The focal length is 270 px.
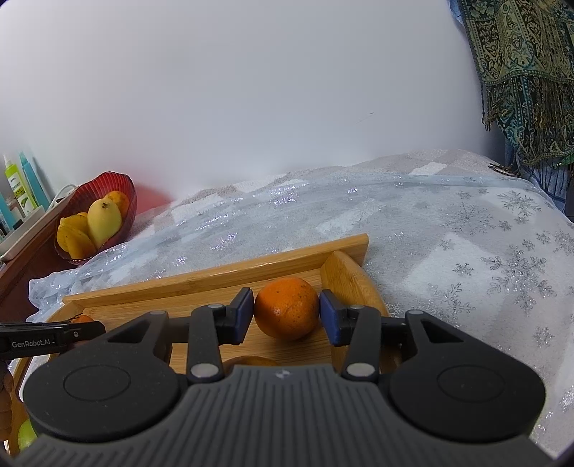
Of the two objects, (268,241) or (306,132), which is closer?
(268,241)

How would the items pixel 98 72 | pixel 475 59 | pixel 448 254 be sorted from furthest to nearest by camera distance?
pixel 98 72 > pixel 475 59 > pixel 448 254

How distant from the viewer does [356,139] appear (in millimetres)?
462

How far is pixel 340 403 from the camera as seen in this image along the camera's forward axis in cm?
4.5

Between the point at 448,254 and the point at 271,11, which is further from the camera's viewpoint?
the point at 271,11

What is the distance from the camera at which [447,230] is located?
222 mm

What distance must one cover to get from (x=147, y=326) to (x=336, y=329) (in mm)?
69

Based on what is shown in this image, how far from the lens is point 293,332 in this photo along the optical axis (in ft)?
0.44

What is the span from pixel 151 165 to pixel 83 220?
0.671 ft

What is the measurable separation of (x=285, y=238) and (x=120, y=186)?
397 millimetres

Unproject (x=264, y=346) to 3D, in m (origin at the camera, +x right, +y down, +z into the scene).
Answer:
(-0.013, 0.078, 0.166)

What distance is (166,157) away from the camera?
51.2 centimetres

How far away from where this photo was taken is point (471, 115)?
39.6 centimetres

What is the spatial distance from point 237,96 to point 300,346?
42.9 centimetres

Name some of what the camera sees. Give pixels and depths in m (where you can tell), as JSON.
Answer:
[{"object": "plain orange", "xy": [287, 309], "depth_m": 0.135}, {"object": "patterned fabric", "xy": [520, 72]}]

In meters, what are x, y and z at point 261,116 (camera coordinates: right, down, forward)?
(-0.042, -0.205, 0.455)

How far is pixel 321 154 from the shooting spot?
48.7 cm

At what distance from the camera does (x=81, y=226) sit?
37.1cm
